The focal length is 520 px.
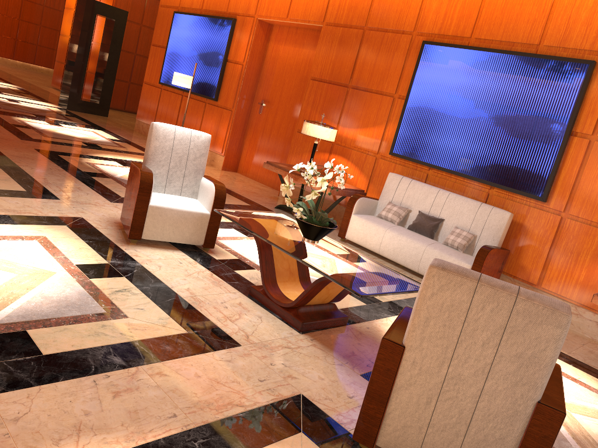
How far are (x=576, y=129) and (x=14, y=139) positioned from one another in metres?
6.89

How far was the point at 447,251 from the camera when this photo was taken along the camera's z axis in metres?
5.36

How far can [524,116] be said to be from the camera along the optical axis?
5481 millimetres

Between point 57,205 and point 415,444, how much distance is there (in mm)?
3781

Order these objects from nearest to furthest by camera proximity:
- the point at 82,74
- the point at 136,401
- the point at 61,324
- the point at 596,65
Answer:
1. the point at 136,401
2. the point at 61,324
3. the point at 596,65
4. the point at 82,74

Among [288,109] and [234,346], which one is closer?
[234,346]

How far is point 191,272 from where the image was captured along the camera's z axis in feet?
12.9

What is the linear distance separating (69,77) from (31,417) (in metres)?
11.1

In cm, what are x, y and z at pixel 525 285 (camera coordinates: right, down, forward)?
(240, 87, 548)

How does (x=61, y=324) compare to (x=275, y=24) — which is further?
(x=275, y=24)

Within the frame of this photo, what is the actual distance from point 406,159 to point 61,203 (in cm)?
394

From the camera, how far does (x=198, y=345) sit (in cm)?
288

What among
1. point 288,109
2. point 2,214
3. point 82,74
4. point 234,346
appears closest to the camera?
point 234,346

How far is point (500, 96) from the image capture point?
5670 millimetres

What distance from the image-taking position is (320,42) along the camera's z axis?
24.9 ft

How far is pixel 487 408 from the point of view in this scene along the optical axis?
6.76ft

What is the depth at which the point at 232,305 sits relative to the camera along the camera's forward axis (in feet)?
11.6

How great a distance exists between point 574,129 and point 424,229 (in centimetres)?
180

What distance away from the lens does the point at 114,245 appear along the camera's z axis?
4065 millimetres

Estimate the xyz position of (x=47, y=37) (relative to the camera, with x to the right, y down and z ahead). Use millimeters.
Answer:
(-10482, -6924, 21524)

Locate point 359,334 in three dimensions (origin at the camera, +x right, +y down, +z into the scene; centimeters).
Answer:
(42, 92, 363)

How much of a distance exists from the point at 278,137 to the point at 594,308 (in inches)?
209

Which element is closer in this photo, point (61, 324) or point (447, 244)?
point (61, 324)
